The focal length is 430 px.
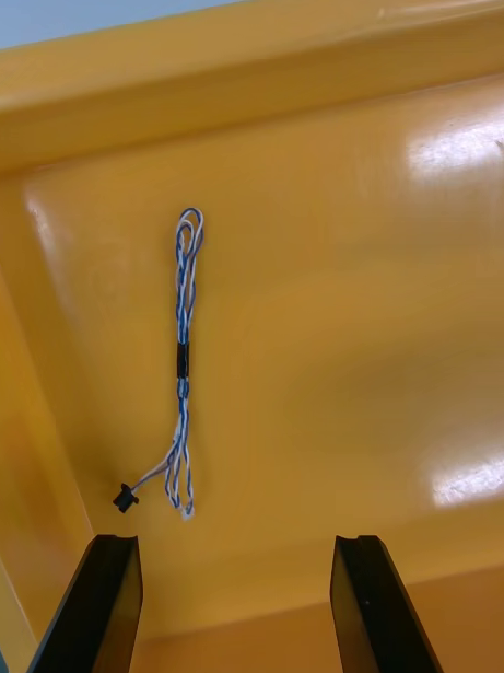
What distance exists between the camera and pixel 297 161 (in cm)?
19.1

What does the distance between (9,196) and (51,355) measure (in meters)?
0.074

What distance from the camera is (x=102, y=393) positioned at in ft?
0.693

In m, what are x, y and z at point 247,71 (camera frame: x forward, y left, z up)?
(0.137, 0.001, 0.084)

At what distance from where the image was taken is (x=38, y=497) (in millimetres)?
193

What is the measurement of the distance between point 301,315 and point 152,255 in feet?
0.247

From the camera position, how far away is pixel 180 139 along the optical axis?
0.607 ft

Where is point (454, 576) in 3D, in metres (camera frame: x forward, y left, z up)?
(0.259, -0.121, -0.144)

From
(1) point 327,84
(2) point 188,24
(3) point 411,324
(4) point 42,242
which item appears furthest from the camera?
(3) point 411,324

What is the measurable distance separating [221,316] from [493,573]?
0.738 ft

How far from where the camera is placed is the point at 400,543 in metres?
0.250

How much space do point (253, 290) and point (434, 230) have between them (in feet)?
0.294

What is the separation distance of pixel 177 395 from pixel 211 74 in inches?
5.48

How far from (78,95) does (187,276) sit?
8.7 cm

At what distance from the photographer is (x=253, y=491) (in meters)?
0.233

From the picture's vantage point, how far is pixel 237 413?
22.0cm

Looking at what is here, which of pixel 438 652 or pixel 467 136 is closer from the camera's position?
pixel 467 136

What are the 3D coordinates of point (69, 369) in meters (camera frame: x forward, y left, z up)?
(0.207, 0.089, -0.016)

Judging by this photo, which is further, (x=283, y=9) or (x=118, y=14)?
(x=118, y=14)

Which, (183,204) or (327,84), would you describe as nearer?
(327,84)

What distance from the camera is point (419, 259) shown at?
0.208 meters

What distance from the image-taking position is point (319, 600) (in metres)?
0.255

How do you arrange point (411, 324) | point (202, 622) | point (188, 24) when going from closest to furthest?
point (188, 24) → point (411, 324) → point (202, 622)
